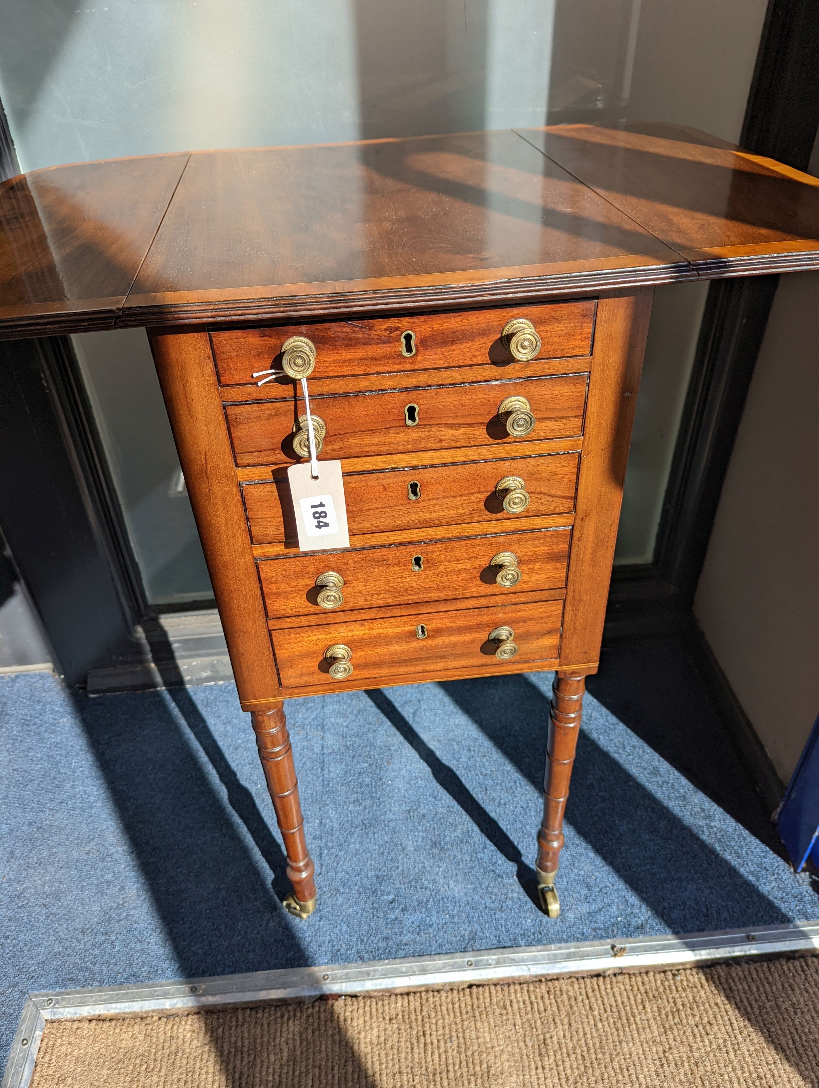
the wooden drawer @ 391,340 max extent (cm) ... 32.6
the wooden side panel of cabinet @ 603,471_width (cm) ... 4.1
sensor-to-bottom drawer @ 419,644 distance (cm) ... 108.9
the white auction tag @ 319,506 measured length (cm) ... 8.1
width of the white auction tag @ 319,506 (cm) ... 4.8
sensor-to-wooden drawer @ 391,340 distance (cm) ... 89.5
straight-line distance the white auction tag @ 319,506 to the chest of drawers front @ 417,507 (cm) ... 9.5
